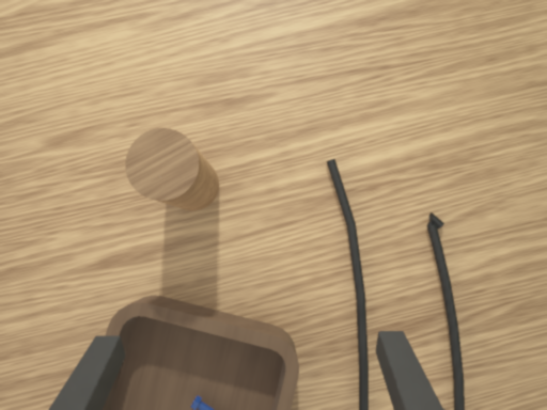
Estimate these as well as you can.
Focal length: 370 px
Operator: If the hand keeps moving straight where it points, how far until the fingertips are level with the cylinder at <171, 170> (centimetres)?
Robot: Still 4.3 cm.
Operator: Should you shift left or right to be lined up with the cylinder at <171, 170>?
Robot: The answer is left.
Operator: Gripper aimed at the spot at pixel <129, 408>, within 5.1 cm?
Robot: no
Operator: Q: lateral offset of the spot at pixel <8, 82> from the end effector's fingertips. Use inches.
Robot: Roughly 5.7 in left for the spot at pixel <8, 82>.
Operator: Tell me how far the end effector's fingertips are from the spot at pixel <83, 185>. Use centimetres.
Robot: I'd put it at 13.9 cm.
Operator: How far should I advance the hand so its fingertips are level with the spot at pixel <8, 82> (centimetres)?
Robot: 12.7 cm.
